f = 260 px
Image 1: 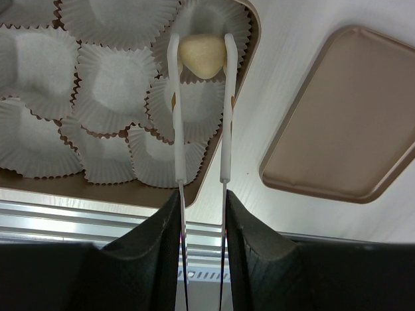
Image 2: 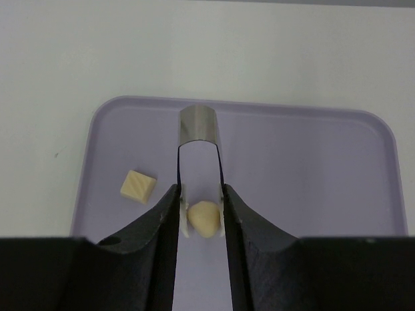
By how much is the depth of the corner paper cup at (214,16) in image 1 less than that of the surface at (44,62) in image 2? 102 millimetres.
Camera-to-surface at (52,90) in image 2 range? 285 millimetres.
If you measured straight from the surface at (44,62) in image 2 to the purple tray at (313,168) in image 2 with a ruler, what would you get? 319 millimetres.
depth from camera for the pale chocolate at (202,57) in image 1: 167 millimetres.
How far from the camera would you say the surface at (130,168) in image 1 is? 270 millimetres.
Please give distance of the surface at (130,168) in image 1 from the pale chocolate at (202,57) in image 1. 149 millimetres.
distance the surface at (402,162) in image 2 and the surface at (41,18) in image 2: 441 millimetres.
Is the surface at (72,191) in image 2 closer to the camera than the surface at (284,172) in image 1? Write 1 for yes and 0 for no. 1
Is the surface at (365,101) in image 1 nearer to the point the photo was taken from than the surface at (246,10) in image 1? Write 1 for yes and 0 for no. 0
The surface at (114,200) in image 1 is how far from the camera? 234 millimetres.
